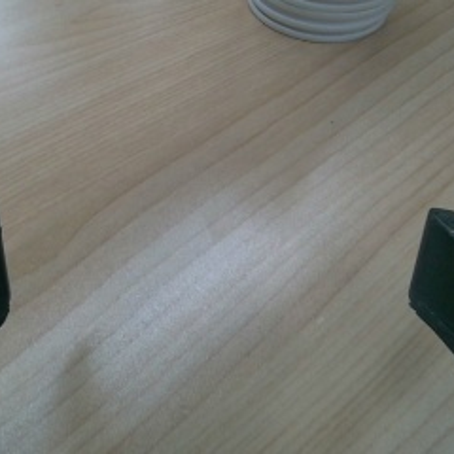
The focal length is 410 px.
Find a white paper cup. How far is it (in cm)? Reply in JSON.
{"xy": [324, 21], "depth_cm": 18.7}
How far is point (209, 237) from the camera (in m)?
0.14
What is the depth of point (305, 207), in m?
0.15
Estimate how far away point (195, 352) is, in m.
0.12
